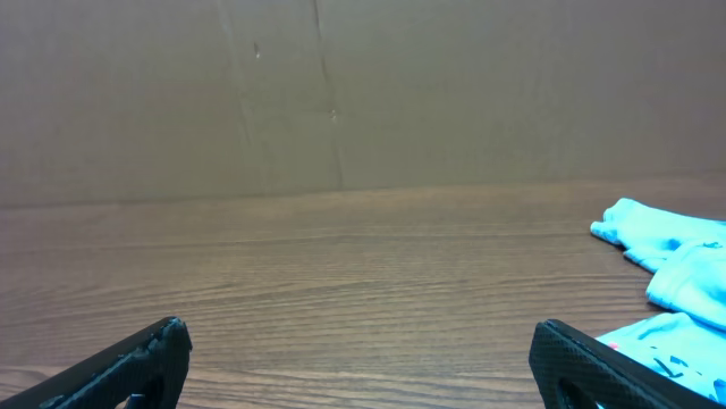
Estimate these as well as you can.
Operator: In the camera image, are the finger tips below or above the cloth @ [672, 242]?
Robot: below
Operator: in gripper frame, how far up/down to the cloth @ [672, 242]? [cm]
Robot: 12.7 centimetres down
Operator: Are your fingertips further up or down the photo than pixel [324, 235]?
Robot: down
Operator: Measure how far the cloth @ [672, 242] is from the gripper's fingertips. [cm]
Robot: 44.1 centimetres
